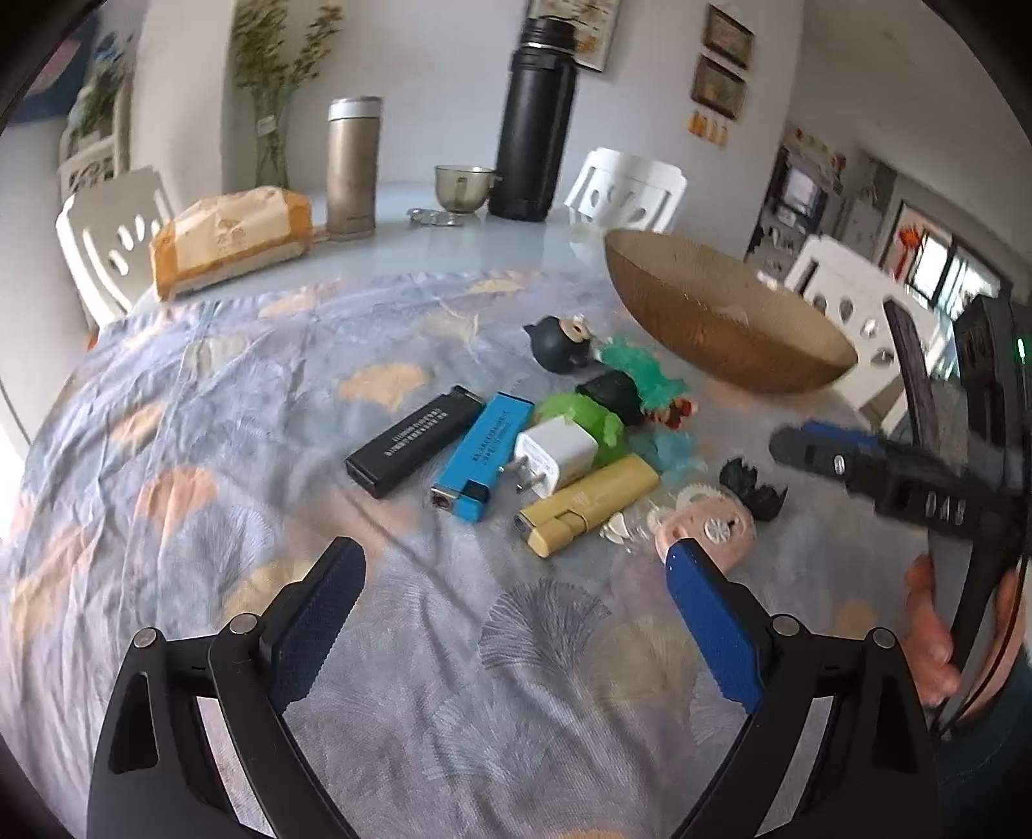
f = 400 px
Tell me whether the patterned cloth at <226, 401> is left or right of the black lighter at <413, 443> in the image.
Answer: Left
is the yellow lighter at <587, 504> too wide for a gripper opening of 1.1 cm? (Y/N)
Answer: Y
width of the blue lighter at <481, 455> more than 4 cm? (Y/N)
Answer: N
In the wrist camera image, does the yellow lighter at <587, 504> need to be moved right or left to be at the black lighter at <413, 443>?
Answer: Left
Would a person carrying the white charger plug over to the patterned cloth at <226, 401> have to move it toward the right or the left side of the photo?
Answer: Left
Toward which side of the frame must the blue lighter at <481, 455> be moved to get to the patterned cloth at <226, 401>? Say left or right.
Answer: Left
With an aperture of 8 cm, is the gripper too narrow for the white charger plug? (Y/N)
Answer: N
